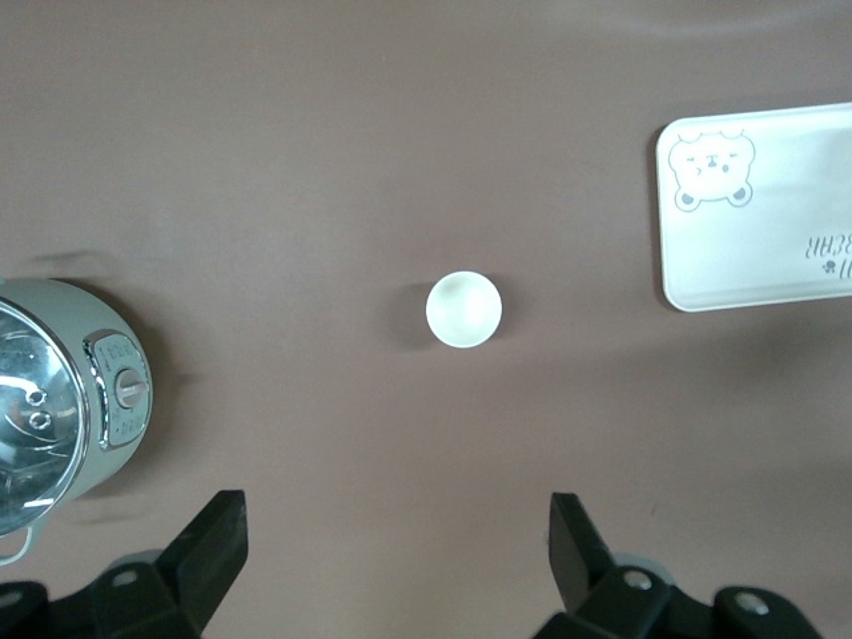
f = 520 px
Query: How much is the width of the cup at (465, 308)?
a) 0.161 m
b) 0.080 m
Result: b
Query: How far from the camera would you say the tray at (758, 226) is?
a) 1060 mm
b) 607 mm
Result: b
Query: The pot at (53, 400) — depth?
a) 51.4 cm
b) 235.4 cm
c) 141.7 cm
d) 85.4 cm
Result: a
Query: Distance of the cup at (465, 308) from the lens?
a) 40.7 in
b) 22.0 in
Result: b
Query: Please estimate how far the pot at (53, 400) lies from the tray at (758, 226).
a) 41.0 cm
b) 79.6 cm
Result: b
